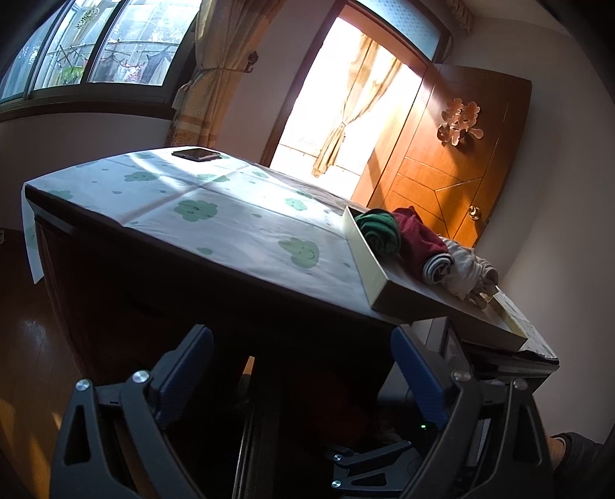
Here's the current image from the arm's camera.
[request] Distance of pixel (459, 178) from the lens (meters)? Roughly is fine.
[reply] 0.96
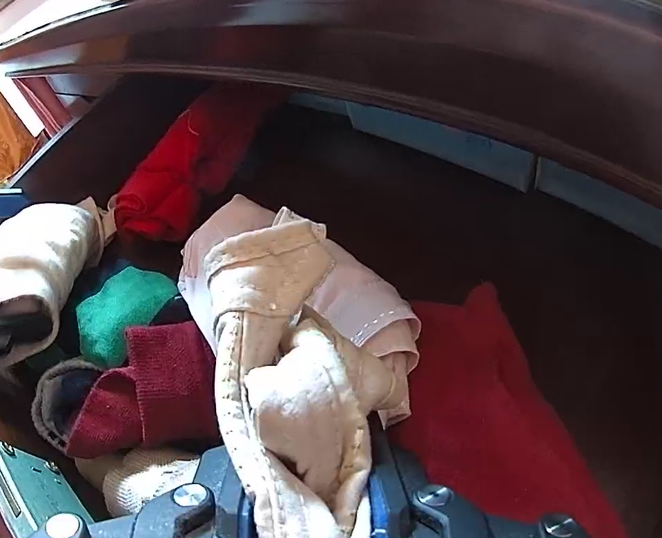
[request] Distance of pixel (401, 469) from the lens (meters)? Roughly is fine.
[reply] 0.09
